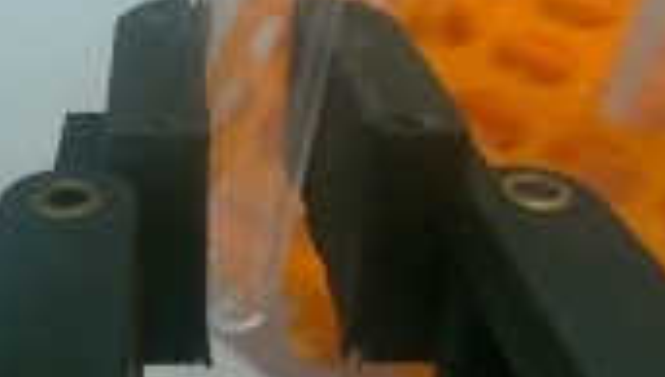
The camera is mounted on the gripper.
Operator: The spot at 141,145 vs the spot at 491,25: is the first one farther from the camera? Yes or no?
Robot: No.
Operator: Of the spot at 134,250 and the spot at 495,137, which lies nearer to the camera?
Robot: spot at 134,250
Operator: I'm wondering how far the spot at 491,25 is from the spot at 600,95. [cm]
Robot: 3.0
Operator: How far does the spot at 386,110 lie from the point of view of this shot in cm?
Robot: 8.1
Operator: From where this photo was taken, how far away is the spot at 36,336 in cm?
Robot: 5.8
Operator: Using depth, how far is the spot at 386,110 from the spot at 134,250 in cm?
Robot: 2.8
